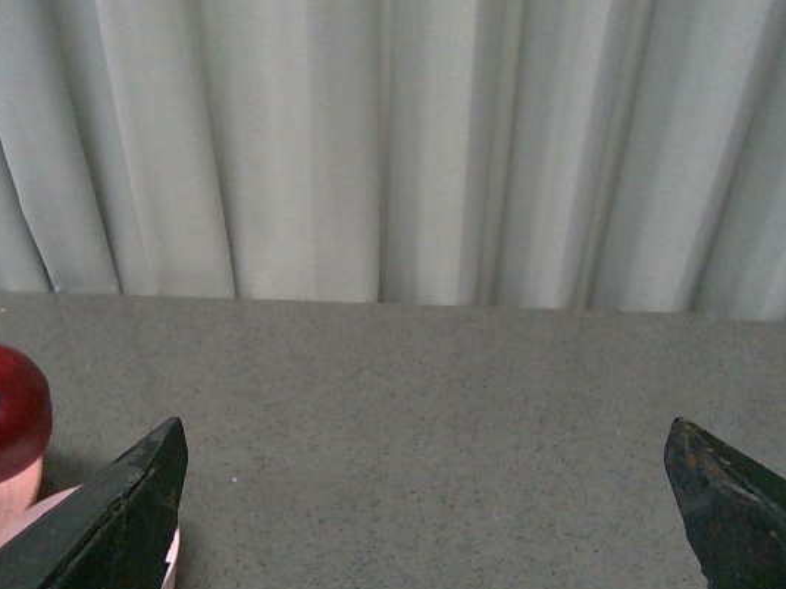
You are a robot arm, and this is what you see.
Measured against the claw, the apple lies left.
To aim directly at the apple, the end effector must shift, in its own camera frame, down.
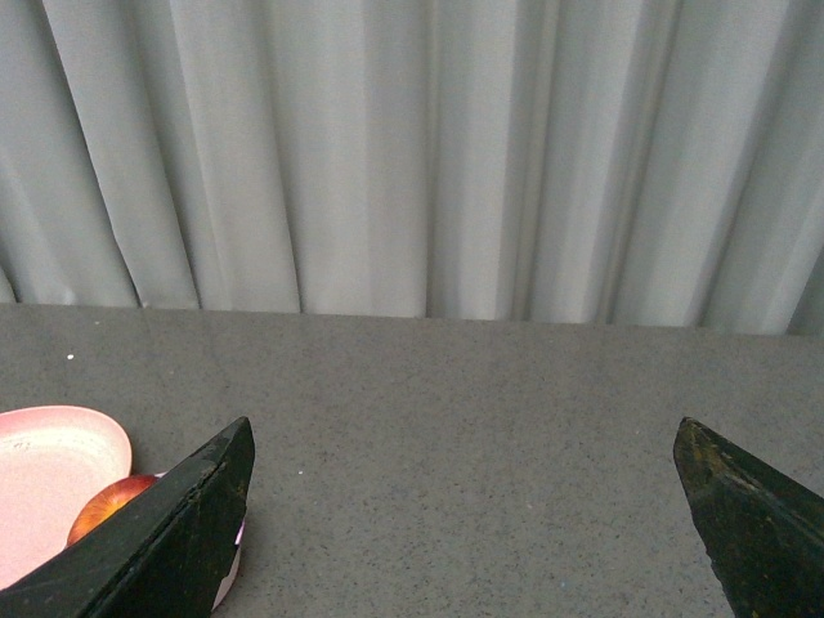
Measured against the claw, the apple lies left.
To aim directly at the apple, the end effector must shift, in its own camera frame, down.
